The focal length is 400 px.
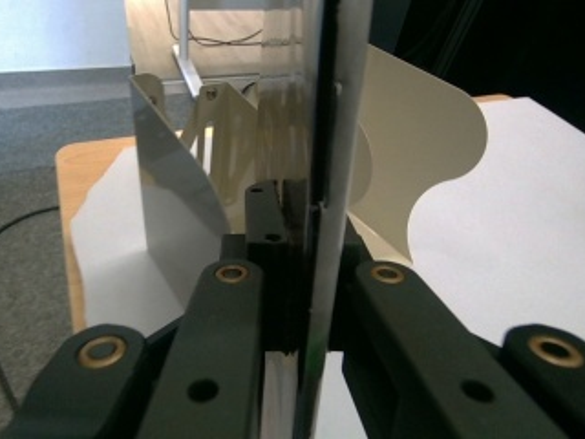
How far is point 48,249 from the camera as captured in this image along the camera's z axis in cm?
111.9

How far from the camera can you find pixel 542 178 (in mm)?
577

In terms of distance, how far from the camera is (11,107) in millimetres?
1527

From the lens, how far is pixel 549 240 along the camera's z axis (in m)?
0.485

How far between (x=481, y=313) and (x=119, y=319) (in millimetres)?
331

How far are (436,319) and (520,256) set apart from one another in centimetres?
45.1

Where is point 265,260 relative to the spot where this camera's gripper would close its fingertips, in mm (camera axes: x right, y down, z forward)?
(-7, 7, -26)

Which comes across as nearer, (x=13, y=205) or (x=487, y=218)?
(x=487, y=218)

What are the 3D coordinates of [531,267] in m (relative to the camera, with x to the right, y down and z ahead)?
(0.256, 0.052, 0.447)

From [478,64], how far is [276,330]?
5.751 ft

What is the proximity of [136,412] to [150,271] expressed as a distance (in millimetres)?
317

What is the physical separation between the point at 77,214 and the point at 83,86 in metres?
1.558

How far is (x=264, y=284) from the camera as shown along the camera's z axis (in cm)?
7.7

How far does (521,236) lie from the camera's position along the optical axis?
0.480 metres

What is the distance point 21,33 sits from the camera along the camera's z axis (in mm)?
1424

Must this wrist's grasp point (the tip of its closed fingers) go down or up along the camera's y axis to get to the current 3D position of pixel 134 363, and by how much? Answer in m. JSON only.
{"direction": "down", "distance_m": 0.019}

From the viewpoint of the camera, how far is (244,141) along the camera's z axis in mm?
329

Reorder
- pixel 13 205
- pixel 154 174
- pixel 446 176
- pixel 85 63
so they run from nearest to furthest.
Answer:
pixel 154 174 < pixel 446 176 < pixel 13 205 < pixel 85 63

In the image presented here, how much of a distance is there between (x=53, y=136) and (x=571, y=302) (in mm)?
1634

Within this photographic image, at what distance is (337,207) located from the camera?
63 millimetres

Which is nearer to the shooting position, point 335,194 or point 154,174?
point 335,194

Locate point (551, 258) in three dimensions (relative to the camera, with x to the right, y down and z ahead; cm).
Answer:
(28.7, 4.4, 46.2)

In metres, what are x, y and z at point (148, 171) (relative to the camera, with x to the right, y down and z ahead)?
(-0.105, -0.035, 0.281)

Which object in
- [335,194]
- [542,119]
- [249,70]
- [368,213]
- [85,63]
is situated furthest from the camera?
[249,70]

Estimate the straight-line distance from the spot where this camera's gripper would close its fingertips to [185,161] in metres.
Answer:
0.132

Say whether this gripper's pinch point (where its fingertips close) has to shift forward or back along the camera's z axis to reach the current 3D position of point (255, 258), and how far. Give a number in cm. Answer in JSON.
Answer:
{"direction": "back", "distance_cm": 2.6}

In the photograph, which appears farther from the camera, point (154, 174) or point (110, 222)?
point (110, 222)
